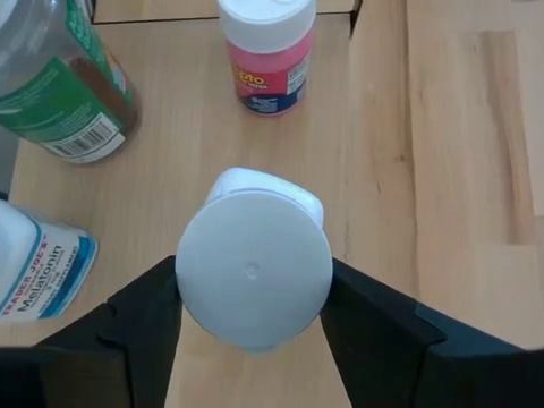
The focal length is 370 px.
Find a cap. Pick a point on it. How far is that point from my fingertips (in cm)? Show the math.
Where the fingertips would meet: at (254, 269), depth ≈ 10.9 cm
Cap: at (264, 24), depth ≈ 13.2 cm
Ahead = object depth - fingertip depth = 13.2 - 10.9 = 2.3 cm
Right of the fingertips ≈ 0.6 cm
Down from the fingertips ≈ -8.5 cm
Straight-line distance = sqrt(ahead^2 + right^2 + down^2) = sqrt(2.3^2 + 0.6^2 + (-8.5)^2) = 8.8 cm
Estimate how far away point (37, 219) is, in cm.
16.0
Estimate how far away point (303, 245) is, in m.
0.088
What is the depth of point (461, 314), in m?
0.299
